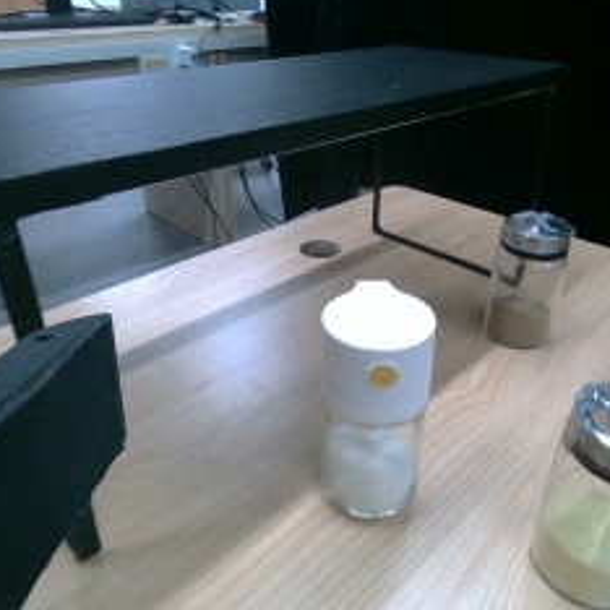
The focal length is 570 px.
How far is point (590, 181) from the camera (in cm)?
125.4
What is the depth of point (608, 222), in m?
1.251
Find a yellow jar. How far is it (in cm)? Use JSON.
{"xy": [608, 493], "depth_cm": 26.8}
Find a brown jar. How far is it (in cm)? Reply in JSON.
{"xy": [527, 280], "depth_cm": 48.8}
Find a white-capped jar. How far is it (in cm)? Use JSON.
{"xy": [376, 400], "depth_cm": 29.6}
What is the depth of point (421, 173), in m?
1.604
